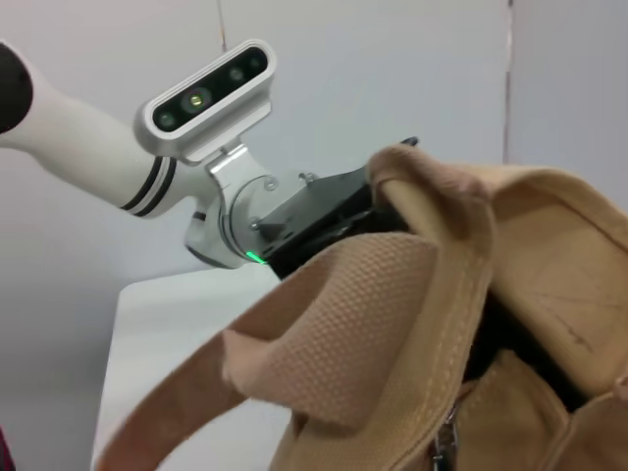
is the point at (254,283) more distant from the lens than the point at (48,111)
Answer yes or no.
yes
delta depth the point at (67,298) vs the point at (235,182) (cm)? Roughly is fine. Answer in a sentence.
Relative to the point at (235,182), the point at (67,298) is further back by 49 cm.
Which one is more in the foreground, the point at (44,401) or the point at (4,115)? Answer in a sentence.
Looking at the point at (44,401) and the point at (4,115), the camera sits closer to the point at (4,115).
